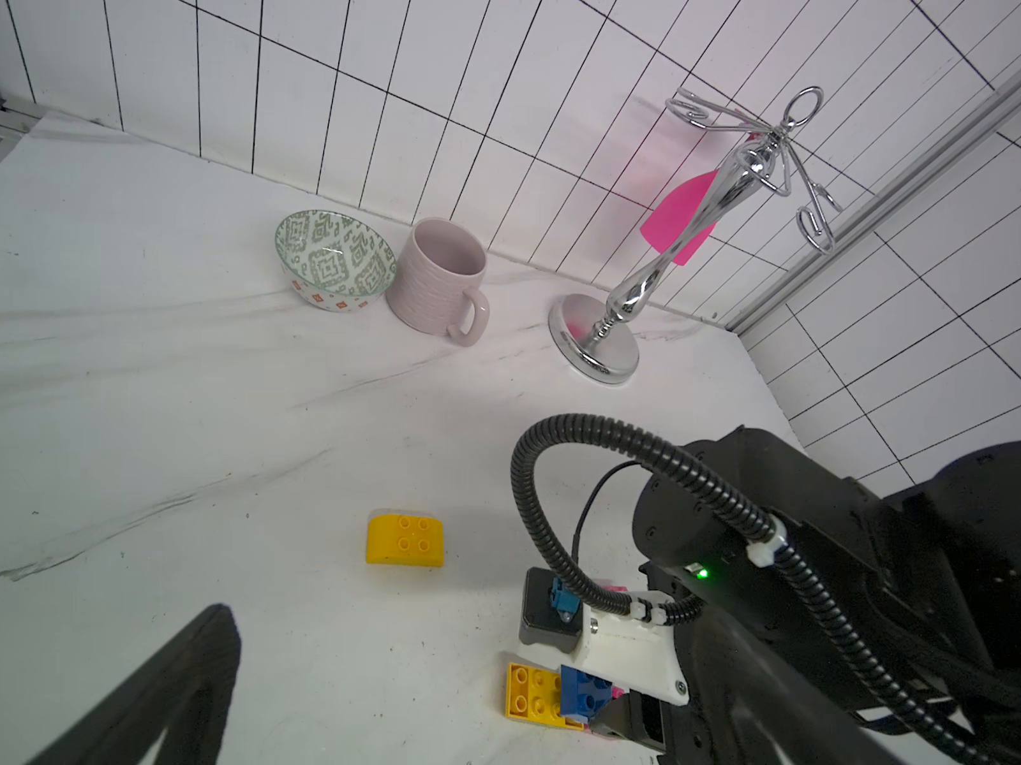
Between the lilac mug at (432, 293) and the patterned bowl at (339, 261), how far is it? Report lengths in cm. 10.6 cm
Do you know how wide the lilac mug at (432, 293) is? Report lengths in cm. 9.3 cm
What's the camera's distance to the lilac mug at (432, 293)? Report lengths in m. 0.452 m
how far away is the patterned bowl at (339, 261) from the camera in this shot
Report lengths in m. 0.459 m
